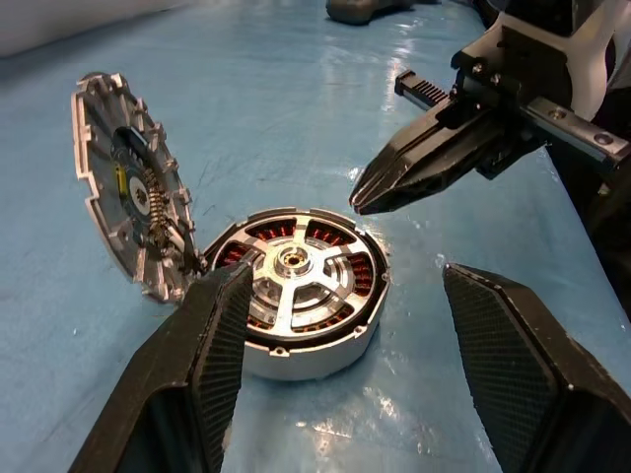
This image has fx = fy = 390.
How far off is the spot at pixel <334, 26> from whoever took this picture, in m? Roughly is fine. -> ~0.66 metres
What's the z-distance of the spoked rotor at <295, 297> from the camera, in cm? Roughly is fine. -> ~18 centimetres
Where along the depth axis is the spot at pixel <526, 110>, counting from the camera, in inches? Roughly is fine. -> ~6 inches
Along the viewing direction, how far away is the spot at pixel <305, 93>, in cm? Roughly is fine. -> ~44 centimetres
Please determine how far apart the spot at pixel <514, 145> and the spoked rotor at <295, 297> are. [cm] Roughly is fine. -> ~12 centimetres
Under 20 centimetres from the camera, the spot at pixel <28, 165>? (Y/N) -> N
